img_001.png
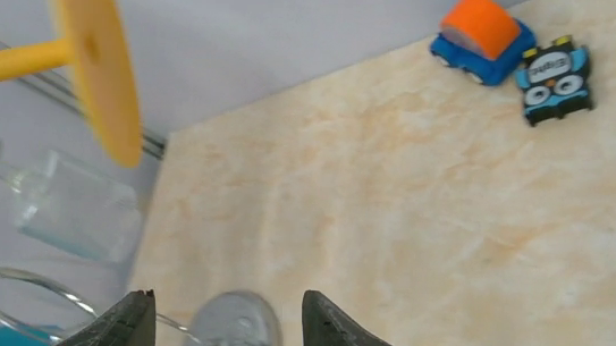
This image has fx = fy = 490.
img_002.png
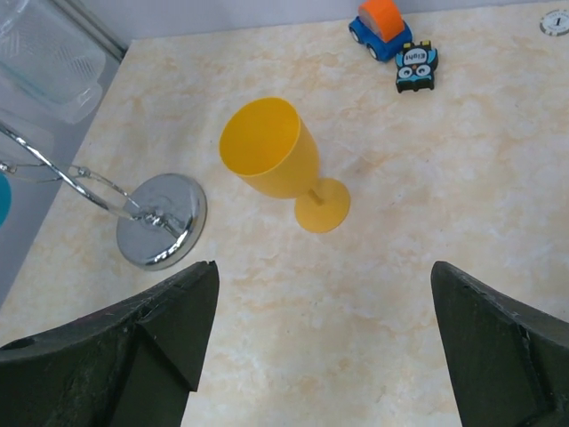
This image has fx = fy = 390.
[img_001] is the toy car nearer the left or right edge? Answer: right
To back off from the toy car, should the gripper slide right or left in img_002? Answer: left
